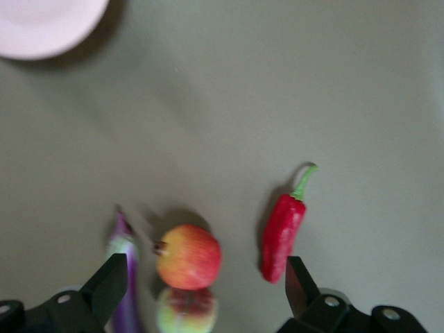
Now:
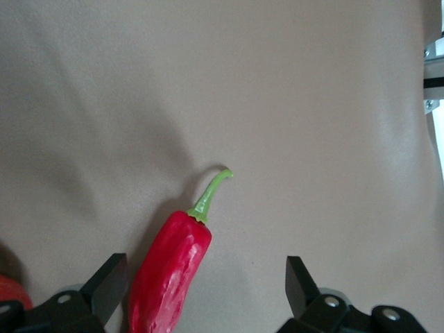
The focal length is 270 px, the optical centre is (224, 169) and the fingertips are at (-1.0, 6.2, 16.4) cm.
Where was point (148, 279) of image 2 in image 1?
[271, 232]
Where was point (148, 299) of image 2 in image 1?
[272, 243]
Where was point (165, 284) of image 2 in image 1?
[280, 235]
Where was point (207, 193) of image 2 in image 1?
[302, 182]
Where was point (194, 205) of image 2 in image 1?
[294, 190]
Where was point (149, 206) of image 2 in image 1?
[267, 191]
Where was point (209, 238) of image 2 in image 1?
[304, 209]
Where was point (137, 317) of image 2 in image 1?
[268, 252]
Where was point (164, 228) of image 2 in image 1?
[277, 204]
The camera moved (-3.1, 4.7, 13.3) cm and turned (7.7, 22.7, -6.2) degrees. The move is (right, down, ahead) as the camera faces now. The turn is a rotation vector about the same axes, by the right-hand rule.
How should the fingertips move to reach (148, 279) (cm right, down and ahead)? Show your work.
In image 1: (271, 232)
Lens distortion: small
Corrected for the turn = (271, 232) rotated by (-7.7, -22.7, 6.2) degrees = (153, 272)
Disparity in y = 272 - 279 = -7 px, too small to triangulate
Estimated depth ≈ 18.5 cm
Right of the camera = (x - centre x) · depth / focal length = (148 - 224) · 18.5 / 270 = -5.2 cm
Down from the camera = (y - centre y) · depth / focal length = (279 - 169) · 18.5 / 270 = 7.5 cm
From the fingertips = (right, down, depth) - fingertips = (-5.2, 7.5, 18.5) - (-1.0, 6.2, 16.4) = (-4.2, 1.3, 2.1) cm
Between the fingers? no
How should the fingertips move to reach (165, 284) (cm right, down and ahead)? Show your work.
In image 1: (280, 235)
Lens distortion: small
Corrected for the turn = (280, 235) rotated by (-7.7, -22.7, 6.2) degrees = (162, 276)
Disparity in y = 276 - 284 = -8 px, too small to triangulate
Estimated depth ≈ 17.9 cm
Right of the camera = (x - centre x) · depth / focal length = (165 - 224) · 17.9 / 270 = -3.9 cm
Down from the camera = (y - centre y) · depth / focal length = (284 - 169) · 17.9 / 270 = 7.6 cm
From the fingertips = (right, down, depth) - fingertips = (-3.9, 7.6, 17.9) - (-1.0, 6.2, 16.4) = (-2.9, 1.4, 1.5) cm
Between the fingers? maybe
